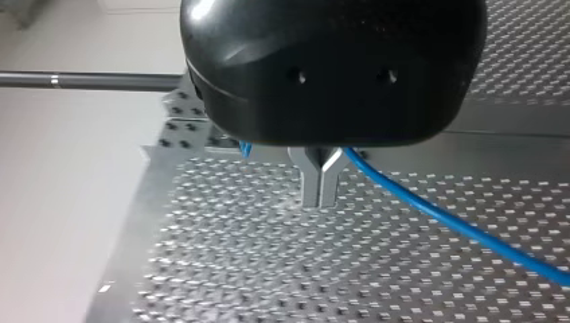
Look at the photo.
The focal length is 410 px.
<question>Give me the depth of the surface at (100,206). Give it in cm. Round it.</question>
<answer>130 cm</answer>
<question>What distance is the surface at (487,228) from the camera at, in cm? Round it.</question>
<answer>44 cm</answer>
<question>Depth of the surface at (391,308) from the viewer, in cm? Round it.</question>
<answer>41 cm</answer>
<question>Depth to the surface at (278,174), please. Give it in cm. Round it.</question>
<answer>51 cm</answer>
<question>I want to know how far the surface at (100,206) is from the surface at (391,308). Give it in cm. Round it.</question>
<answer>114 cm</answer>
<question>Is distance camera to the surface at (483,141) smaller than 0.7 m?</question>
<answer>Yes</answer>
